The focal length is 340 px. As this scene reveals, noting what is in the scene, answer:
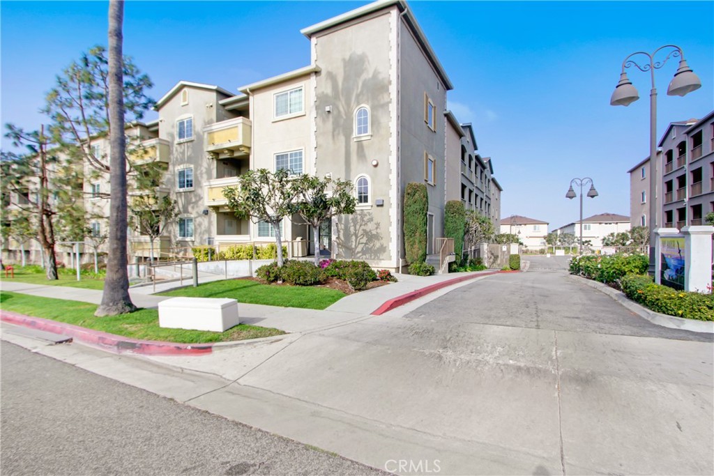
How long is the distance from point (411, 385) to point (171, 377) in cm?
369

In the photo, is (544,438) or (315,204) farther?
(315,204)

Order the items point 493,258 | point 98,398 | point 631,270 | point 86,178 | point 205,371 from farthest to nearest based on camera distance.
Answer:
1. point 493,258
2. point 86,178
3. point 631,270
4. point 205,371
5. point 98,398

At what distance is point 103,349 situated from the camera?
674 centimetres

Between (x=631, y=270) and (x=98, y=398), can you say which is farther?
(x=631, y=270)

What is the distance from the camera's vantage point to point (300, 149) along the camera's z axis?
1838 centimetres

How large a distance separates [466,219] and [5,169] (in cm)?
2886

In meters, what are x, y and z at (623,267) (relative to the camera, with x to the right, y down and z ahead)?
(9.56, 1.07, 12.16)

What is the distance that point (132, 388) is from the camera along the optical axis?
489 cm

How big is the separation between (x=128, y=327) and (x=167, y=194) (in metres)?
18.5

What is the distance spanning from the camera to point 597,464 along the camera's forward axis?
310 cm

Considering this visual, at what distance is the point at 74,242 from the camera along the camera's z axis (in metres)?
17.0

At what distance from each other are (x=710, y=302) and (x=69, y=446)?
10180 mm

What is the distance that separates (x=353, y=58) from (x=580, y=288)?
14474 millimetres

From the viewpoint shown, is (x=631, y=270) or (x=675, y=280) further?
(x=631, y=270)

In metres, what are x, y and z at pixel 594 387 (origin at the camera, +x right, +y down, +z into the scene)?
(2.98, 1.88, 4.27)

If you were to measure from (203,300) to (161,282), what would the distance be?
8.23 m

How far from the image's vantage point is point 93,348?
6.84m

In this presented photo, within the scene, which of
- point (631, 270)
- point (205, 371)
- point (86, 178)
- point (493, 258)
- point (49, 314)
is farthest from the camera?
point (493, 258)

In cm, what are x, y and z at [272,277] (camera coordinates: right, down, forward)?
(-309, 145, 1239)

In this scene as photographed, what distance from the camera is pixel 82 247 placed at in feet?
92.1

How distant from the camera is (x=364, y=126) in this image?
656 inches

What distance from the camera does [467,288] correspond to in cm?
1231
